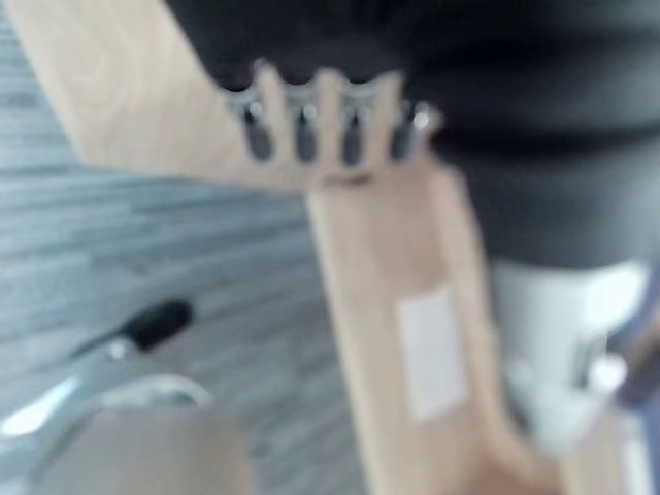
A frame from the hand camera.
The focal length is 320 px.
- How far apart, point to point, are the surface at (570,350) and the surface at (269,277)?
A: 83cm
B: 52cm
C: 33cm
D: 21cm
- B
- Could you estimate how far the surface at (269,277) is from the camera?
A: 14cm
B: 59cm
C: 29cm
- B
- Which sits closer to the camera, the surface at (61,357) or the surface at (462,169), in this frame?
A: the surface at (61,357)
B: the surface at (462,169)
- B
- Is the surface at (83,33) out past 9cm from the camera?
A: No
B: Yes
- B
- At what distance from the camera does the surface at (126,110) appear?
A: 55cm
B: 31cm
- B
